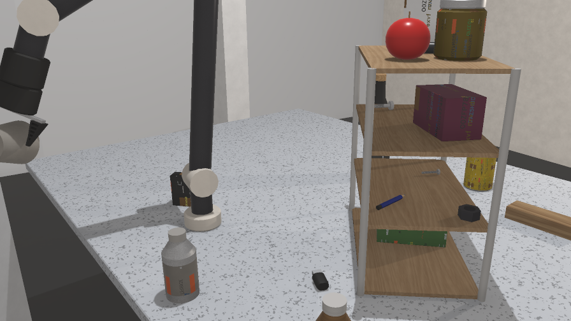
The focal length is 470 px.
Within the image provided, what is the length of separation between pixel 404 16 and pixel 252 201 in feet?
1.93

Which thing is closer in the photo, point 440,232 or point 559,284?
point 559,284

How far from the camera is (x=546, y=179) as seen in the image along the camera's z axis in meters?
1.34

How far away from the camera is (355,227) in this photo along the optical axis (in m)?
1.05

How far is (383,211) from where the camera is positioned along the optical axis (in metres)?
0.83

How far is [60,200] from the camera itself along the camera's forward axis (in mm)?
1235

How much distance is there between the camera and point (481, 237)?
1.02 meters

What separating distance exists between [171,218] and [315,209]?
0.35 metres

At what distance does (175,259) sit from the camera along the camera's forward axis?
78.4 centimetres

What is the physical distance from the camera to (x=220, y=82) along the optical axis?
222.9cm

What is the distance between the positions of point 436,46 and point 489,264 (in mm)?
378

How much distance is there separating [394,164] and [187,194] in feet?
1.70

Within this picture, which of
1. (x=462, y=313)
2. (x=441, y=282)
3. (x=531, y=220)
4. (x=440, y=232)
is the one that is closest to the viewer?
(x=462, y=313)

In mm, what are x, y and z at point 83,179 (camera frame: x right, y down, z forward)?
(-596, 57, 1373)

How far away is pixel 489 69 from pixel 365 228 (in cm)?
31.4

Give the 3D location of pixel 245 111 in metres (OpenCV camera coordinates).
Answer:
(-0.197, -0.241, 2.302)

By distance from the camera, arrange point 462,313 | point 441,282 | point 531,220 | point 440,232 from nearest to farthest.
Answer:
point 462,313 → point 441,282 → point 440,232 → point 531,220

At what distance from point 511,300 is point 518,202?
14.85 inches

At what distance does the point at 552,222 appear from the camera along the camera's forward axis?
102.6 cm

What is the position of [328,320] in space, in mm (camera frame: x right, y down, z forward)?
(52, 194, 565)

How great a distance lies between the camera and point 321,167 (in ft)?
4.75

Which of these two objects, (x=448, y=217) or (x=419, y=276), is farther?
(x=419, y=276)
